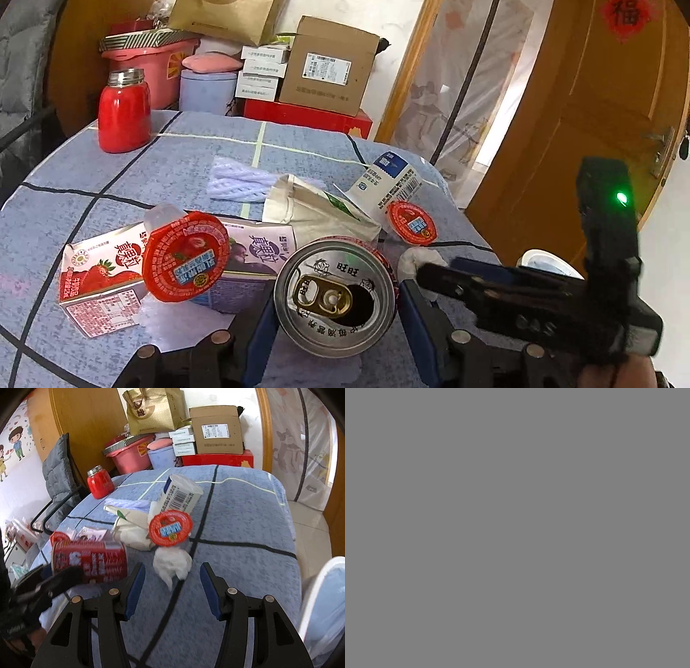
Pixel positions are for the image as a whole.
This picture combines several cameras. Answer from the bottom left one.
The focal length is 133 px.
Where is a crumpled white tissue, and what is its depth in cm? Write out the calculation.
Location: (172, 562)
Edges: (160, 546), (184, 579)
Span in pixels = sqrt((184 - 160)**2 + (579 - 546)**2) = 41 px
True span ~ 4.2 cm
Distance from the camera = focal length * true span / span in pixels = 133 * 4.2 / 41 = 13.6 cm
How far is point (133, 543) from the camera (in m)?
0.187
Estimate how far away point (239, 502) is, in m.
0.202
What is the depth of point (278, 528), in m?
0.149
